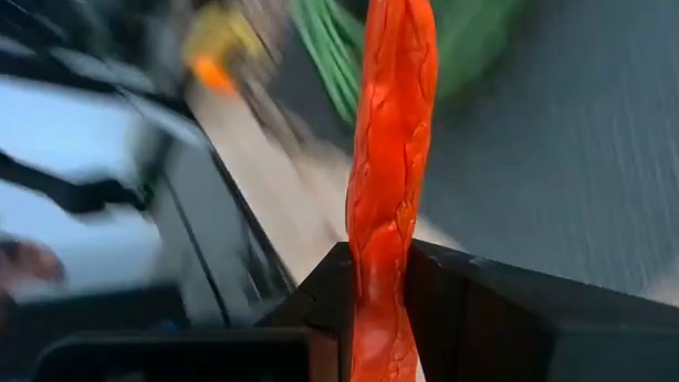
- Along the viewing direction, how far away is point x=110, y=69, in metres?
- Around 0.589 m
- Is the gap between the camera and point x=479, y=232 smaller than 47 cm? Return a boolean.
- True
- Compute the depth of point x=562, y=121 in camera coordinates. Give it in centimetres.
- Around 24.3 cm
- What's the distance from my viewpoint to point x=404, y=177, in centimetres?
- Around 8.9 cm
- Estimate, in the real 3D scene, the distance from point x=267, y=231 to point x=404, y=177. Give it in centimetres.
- Around 43.3 cm
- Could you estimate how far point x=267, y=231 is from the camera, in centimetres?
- Around 50.1 cm
